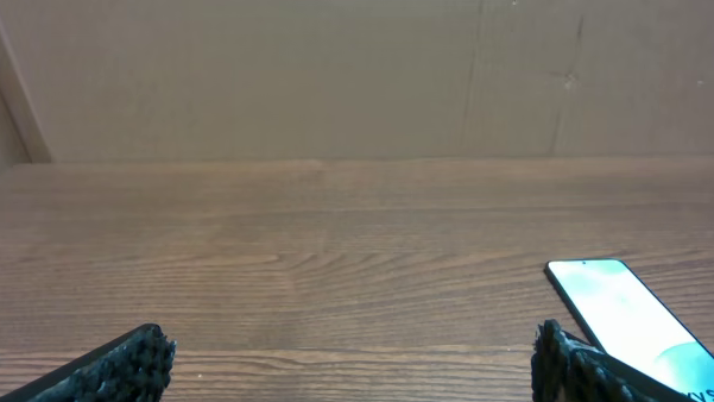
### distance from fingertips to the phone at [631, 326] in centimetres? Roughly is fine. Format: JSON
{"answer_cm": 31}

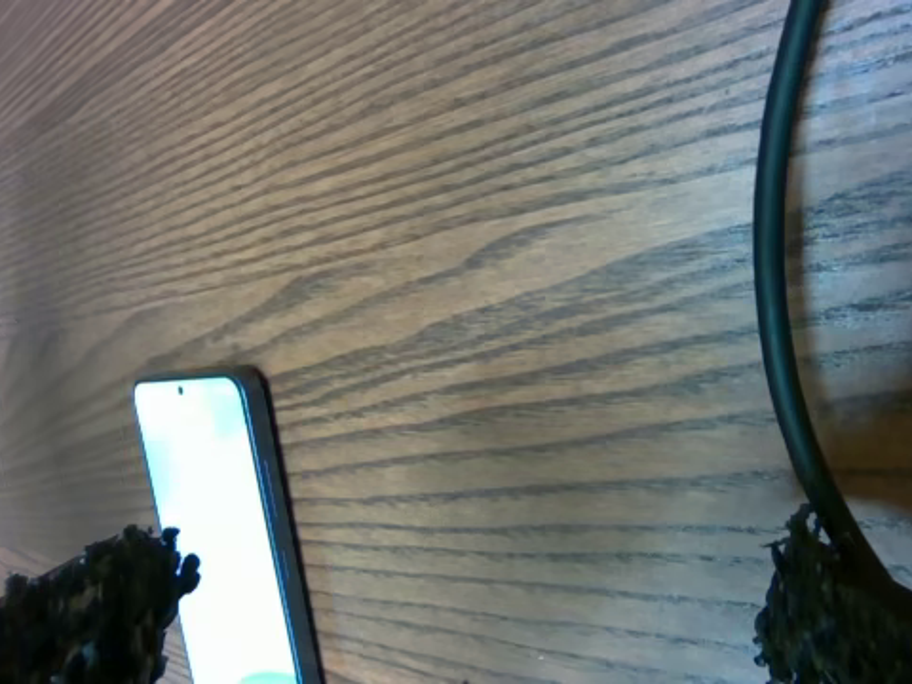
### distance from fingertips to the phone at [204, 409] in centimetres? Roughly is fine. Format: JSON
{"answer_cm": 14}

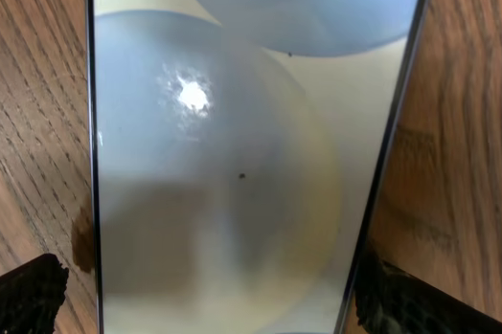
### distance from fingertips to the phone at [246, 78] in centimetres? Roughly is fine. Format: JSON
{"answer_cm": 6}

